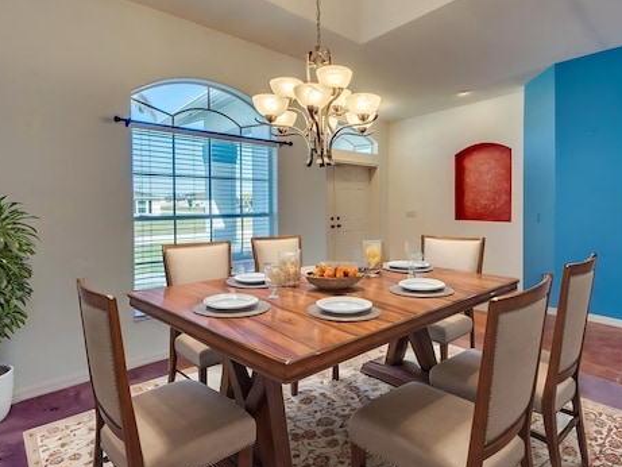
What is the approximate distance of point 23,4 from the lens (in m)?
2.72

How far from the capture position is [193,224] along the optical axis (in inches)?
145

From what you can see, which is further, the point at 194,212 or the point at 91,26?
the point at 194,212

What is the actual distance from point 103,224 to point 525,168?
4.50 meters

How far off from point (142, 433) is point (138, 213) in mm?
2275

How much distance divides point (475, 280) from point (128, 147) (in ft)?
9.02

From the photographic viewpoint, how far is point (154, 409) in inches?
61.1

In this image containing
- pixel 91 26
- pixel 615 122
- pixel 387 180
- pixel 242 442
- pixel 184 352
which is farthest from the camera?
pixel 387 180

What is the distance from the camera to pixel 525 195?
4516 millimetres

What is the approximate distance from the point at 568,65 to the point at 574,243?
1948 millimetres

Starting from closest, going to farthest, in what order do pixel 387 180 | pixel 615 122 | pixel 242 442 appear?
pixel 242 442, pixel 615 122, pixel 387 180

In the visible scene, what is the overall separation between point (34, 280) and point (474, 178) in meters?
5.03

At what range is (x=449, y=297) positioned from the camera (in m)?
1.78

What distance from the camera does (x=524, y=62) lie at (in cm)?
378

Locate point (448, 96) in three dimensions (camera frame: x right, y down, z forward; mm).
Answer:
(1899, -1882, 4997)

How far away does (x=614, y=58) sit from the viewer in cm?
347

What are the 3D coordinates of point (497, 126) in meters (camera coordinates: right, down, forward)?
(2.60, -1.50, 5.01)

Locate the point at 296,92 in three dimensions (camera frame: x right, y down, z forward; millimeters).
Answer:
(-77, -836, 2264)

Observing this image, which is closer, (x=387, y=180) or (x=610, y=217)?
(x=610, y=217)

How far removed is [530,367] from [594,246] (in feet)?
11.2

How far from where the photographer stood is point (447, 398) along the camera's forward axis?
1478 millimetres

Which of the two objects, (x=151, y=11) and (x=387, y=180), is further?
(x=387, y=180)

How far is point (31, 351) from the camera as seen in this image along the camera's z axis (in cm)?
285
